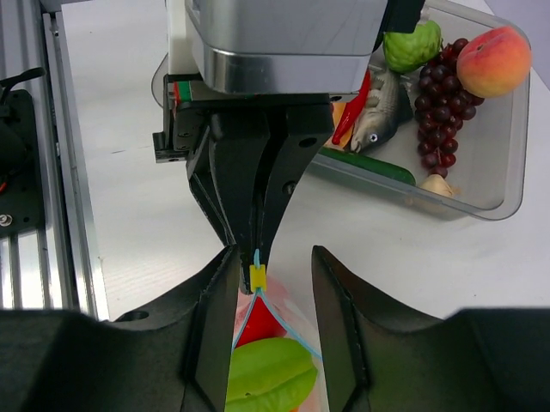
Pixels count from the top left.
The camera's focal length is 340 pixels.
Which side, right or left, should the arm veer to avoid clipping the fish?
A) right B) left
B) left
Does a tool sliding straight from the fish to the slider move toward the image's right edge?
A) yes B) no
B) no
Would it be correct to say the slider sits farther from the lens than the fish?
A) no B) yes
A) no
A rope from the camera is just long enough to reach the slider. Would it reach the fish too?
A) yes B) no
B) no
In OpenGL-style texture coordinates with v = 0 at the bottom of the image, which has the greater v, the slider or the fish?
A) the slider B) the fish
B) the fish
